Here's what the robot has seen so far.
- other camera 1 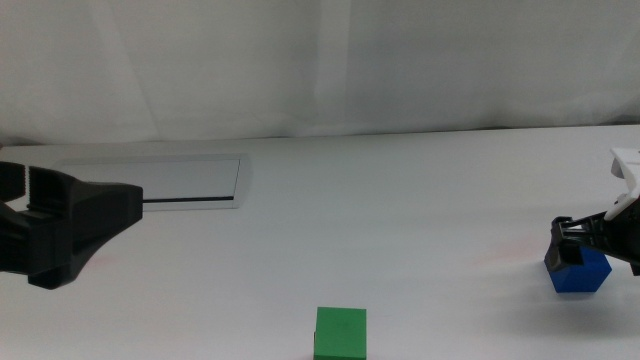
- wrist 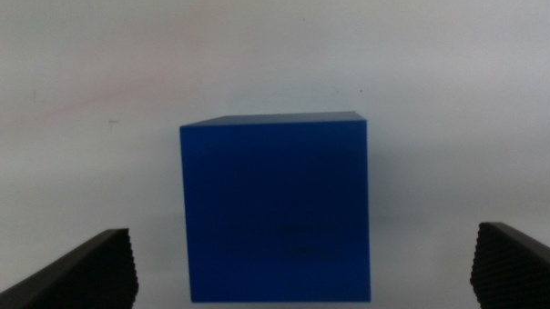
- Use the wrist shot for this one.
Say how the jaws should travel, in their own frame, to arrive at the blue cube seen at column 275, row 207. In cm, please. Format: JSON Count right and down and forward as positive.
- {"right_cm": -1.0, "down_cm": -1.8, "forward_cm": -0.3}
